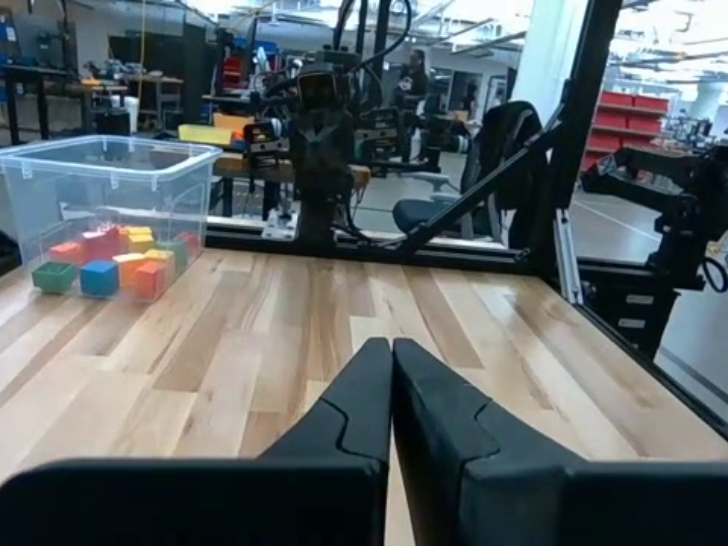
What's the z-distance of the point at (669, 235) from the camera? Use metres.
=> Roughly 0.819 metres from the viewpoint.
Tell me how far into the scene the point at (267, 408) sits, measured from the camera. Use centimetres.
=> Roughly 38.9 centimetres from the viewpoint.
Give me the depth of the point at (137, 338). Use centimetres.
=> About 46.3 centimetres from the camera.
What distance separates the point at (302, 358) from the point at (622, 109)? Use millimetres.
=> It comes to 5251 millimetres.
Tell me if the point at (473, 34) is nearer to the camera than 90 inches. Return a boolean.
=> False
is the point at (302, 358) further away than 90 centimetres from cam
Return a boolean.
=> False
